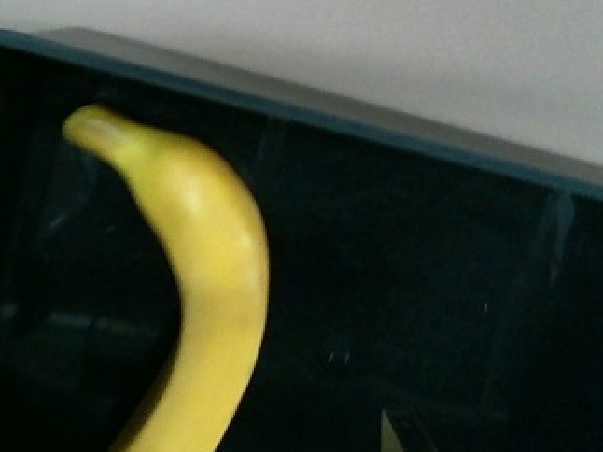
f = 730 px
### pointing at the banana at (198, 206): required horizontal and vertical move
No need to be exact. Reply in plain English.
The offset is 0 cm right and 3 cm up.

### What's the remaining forward stroke to the banana at (198, 206)? No need to be exact. Reply in plain English.
10 cm in the pointing direction.

